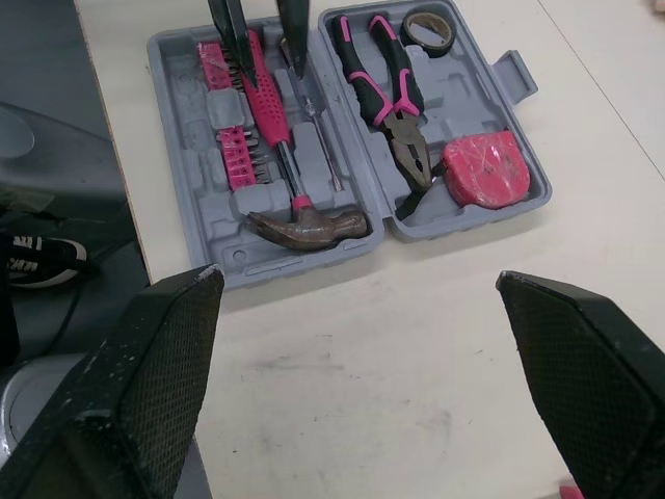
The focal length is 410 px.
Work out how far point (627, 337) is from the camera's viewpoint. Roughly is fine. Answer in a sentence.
From where the picture was taken, point (627, 337) is about 6 centimeters away.
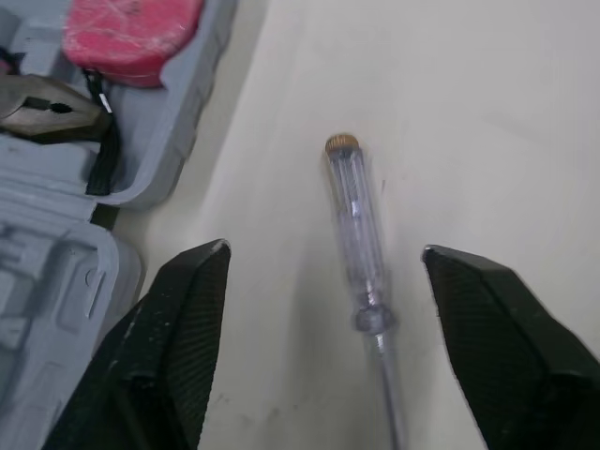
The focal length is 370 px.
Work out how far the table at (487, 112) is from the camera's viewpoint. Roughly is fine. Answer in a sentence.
From where the picture was taken, the table at (487, 112) is about 14 centimeters away.
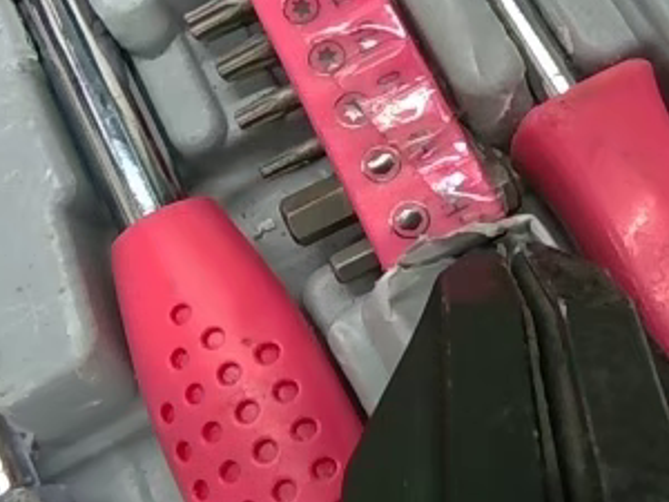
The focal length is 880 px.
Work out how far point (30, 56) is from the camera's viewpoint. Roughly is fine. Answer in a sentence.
From where the picture was taken, point (30, 56) is about 11 centimeters away.
